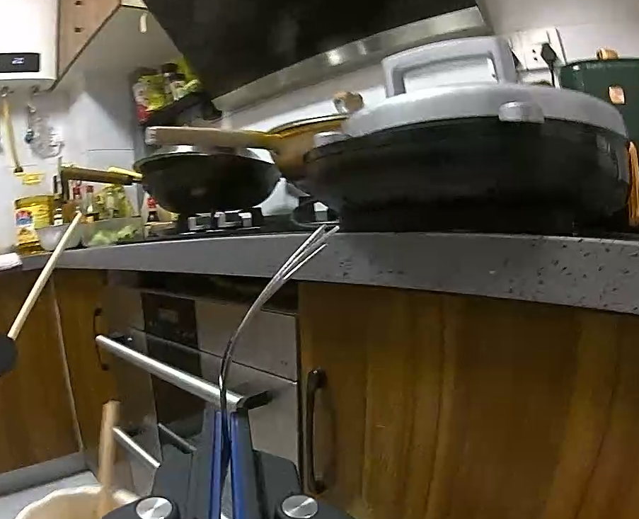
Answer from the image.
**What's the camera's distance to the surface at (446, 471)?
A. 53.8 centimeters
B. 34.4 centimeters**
B

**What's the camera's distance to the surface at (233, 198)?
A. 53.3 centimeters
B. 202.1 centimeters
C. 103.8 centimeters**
C

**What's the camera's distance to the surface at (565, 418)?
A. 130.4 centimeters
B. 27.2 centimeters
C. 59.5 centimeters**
B

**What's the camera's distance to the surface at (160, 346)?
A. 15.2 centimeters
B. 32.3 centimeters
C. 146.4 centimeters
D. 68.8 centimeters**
D

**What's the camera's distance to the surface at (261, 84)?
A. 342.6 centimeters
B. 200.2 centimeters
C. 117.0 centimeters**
C

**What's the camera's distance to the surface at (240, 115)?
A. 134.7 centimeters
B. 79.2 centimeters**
A

